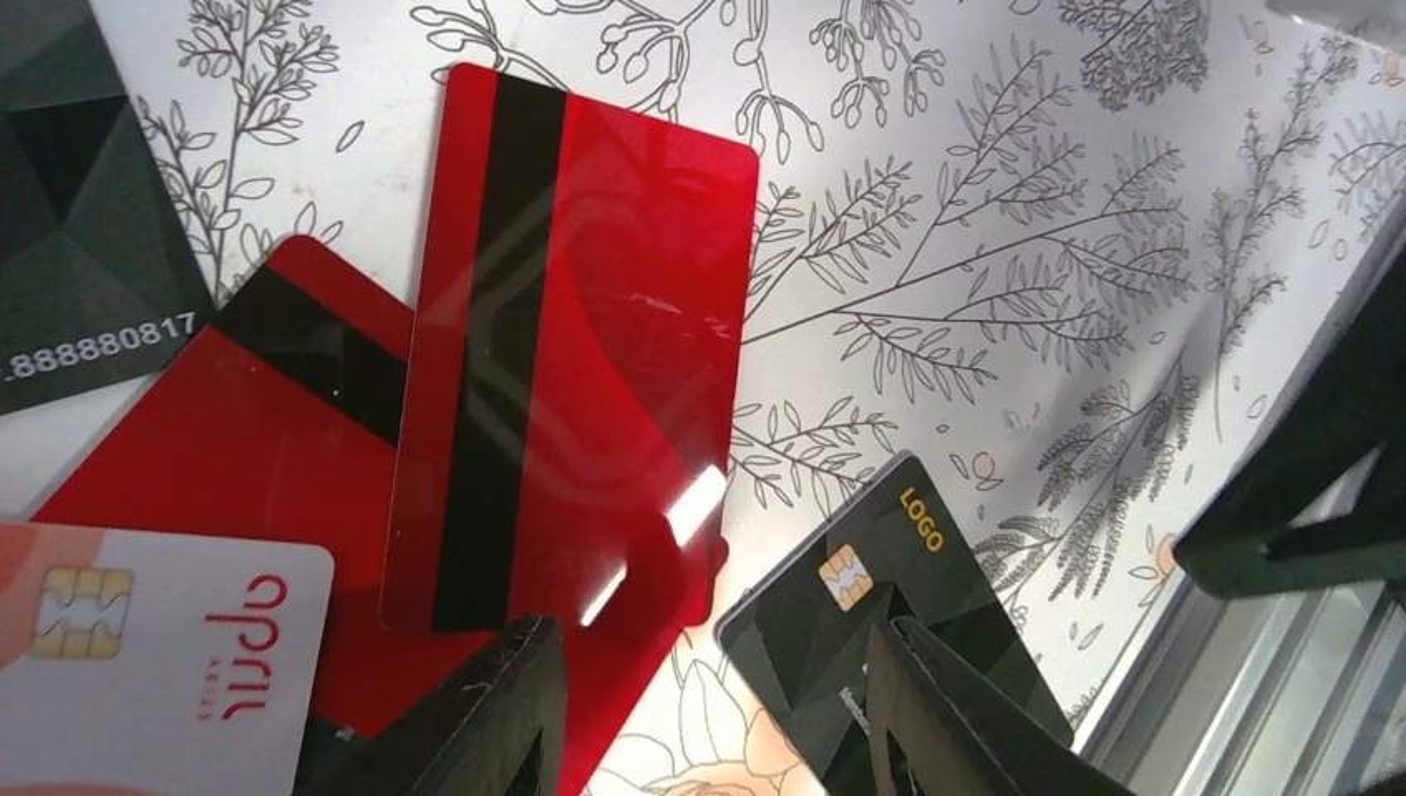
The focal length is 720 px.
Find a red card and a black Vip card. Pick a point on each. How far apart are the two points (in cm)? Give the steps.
Red card: pixel (587, 241), depth ≈ 11.6 cm
Black Vip card: pixel (105, 294), depth ≈ 9.1 cm
Difference across the image ≈ 5.9 cm
Depth difference = 11.6 − 9.1 = 2.5 cm
Straight-line distance = √(difference across the image² + depth difference²) = √(5.9² + 2.5²) = 6.4 cm
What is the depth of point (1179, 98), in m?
0.176
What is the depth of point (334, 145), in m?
0.102
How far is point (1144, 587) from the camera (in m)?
0.175
